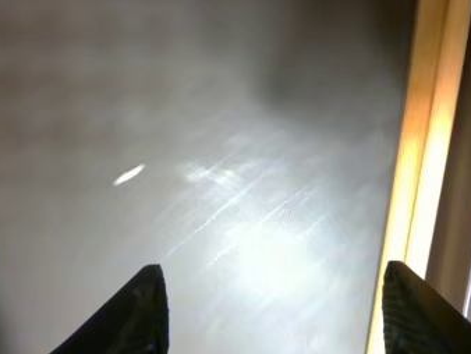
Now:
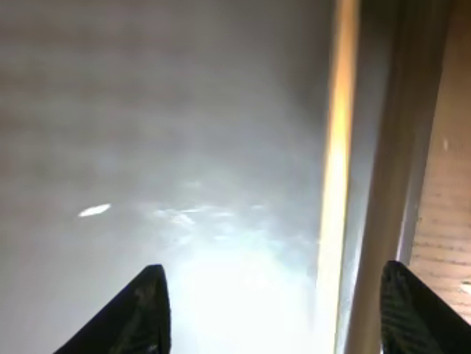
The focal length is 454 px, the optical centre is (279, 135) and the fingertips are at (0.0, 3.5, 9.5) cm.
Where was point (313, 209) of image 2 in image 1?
[383, 158]
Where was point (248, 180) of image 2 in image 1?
[308, 131]
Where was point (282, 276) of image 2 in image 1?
[343, 236]
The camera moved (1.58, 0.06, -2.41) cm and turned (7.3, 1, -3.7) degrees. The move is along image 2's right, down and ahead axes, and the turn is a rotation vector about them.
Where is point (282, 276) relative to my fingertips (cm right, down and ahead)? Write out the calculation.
Match in image 1: (343, 236)
Lens distortion: small
With the camera's turn undone = (343, 236) rotated by (-7.3, -1, 3.7) degrees = (328, 302)
Disparity in x = 328 - 282 = 46 px
Pixels from centre = 328 - 279 = 49 px
Depth = (focal length * move right - pixels from centre * move ahead) / disparity = (454 * 1.58 - 49 * (-2.41)) / 46 = (717.32 - (-118.09)) / 46 = 835.41 / 46 = 18.2 cm
Right of the camera = (x - centre x) * depth / focal length = (282 - 279) * 18.2 / 454 = 0.1 cm
Down from the camera = (y - centre y) * depth / focal length = (276 - 135) * 18.2 / 454 = 5.7 cm
From the fingertips = (right, down, depth) - fingertips = (0.1, 5.7, 18.2) - (0.0, 3.5, 9.5) = (0.1, 2.2, 8.7) cm
Between the fingers? no
